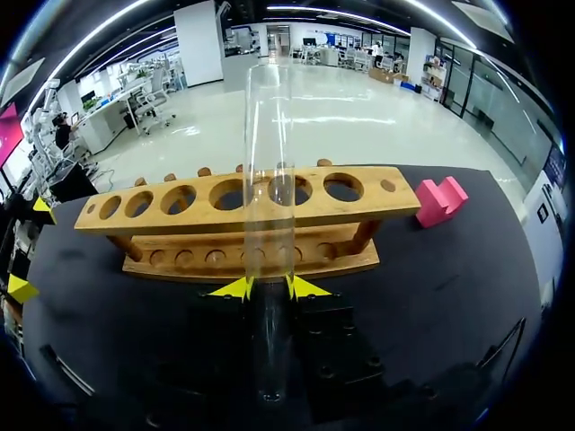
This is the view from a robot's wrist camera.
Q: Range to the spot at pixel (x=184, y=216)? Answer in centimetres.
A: 8.5 centimetres
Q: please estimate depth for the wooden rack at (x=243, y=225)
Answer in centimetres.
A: 8.0 centimetres
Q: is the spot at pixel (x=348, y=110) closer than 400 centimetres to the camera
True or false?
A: true
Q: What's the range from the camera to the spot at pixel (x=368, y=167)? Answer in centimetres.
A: 10.2 centimetres
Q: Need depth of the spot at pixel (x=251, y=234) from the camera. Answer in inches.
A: 3.1 inches
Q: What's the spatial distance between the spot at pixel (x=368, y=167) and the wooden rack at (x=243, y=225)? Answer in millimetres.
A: 79 millimetres
